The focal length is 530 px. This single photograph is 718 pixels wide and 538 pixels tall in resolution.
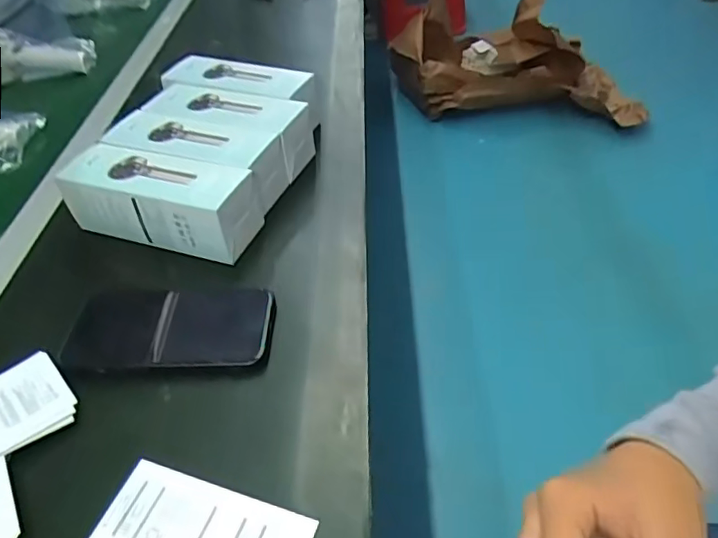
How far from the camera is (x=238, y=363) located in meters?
0.372

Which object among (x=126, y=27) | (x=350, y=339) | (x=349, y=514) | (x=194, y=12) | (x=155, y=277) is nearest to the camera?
(x=349, y=514)

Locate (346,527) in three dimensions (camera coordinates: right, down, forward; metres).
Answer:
(-0.007, 0.143, 0.297)

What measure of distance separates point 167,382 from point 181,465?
0.063 m

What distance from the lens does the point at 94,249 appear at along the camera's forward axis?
0.479 metres

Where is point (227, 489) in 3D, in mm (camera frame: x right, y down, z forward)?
(-78, 130, 316)

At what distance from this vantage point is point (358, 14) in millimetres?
796

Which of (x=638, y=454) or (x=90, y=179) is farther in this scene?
(x=90, y=179)

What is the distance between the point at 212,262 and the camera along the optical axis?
0.457m

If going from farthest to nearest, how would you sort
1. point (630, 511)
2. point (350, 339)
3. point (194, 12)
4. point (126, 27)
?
point (126, 27), point (194, 12), point (350, 339), point (630, 511)

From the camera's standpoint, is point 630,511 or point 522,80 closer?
point 630,511

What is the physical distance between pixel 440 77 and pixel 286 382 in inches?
67.29

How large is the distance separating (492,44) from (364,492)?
2.083 metres

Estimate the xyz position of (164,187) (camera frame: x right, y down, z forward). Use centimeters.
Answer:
(-15.9, -6.7, 43.7)

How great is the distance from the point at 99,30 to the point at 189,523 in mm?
958

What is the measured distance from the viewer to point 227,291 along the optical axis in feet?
1.380

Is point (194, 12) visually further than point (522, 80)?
No

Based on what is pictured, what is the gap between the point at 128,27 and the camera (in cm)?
97.5

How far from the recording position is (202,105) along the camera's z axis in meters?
0.540

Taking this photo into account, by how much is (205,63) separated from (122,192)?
234 millimetres

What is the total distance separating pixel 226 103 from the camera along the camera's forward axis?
21.27 inches

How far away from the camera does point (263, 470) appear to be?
0.321 metres

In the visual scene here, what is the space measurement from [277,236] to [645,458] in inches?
13.19
